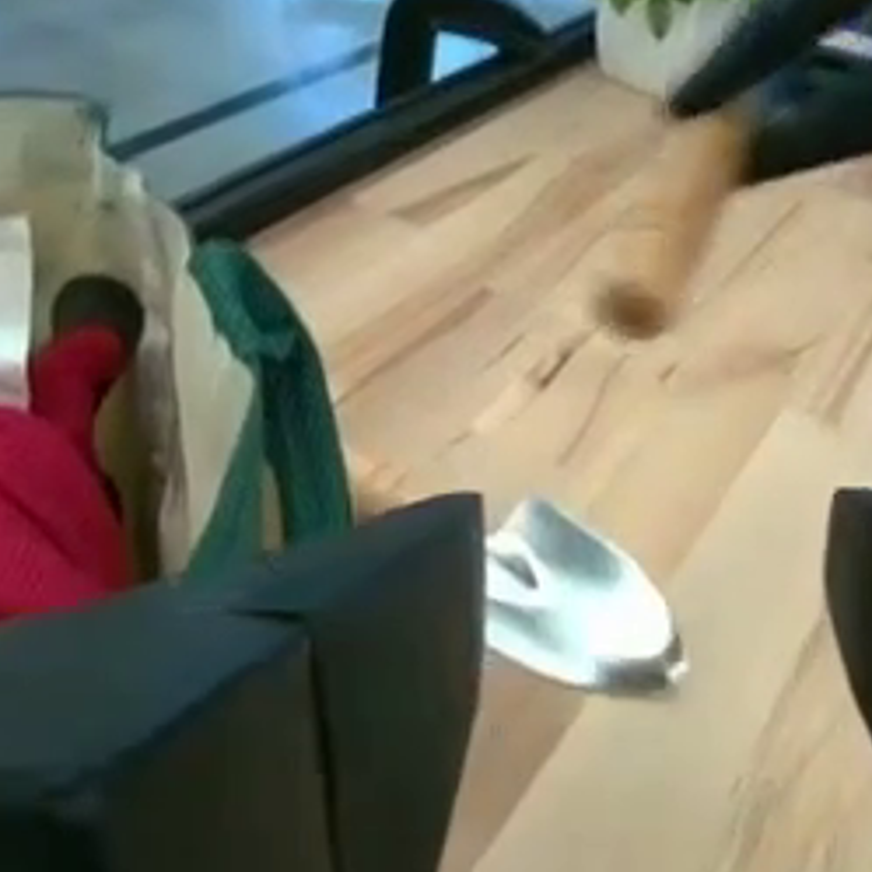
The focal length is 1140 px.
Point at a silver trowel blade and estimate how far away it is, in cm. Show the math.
Location: (579, 625)
Endpoints: (542, 674), (622, 550)
Size in pixels = √((622 − 542)² + (674 − 550)²) = 148 px
Actual size ≈ 4.4 cm
Distance = focal length × actual size ÷ size in pixels = 1140 × 4.4 ÷ 148 = 33.9 cm
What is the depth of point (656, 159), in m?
0.614
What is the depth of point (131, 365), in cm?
22.7
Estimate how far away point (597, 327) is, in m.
0.461
